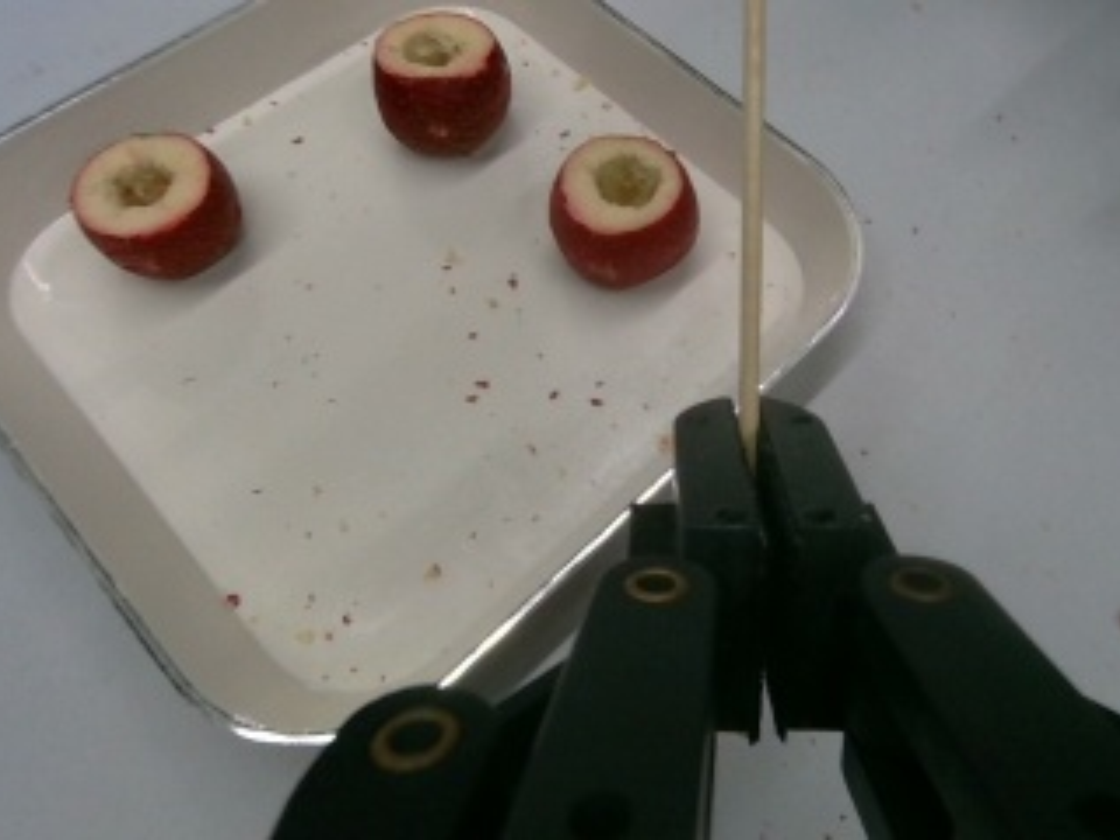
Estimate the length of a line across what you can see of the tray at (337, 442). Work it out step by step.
Real size ≈ 15.1 cm
Opposite edges: (72, 528), (722, 95)
Size in pixels = √((722 - 72)² + (528 - 95)²) = 781 px
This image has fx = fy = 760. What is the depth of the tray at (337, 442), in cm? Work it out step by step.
Depth = focal length × real size / size in pixels = 760 × 15.1 / 781 = 14.7 cm
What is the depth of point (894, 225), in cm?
17.9
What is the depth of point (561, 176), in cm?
15.3
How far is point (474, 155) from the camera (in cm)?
17.9
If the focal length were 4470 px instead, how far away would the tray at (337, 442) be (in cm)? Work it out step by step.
Depth = focal length × real size / size in pixels = 4470 × 15.1 / 781 = 86.4 cm
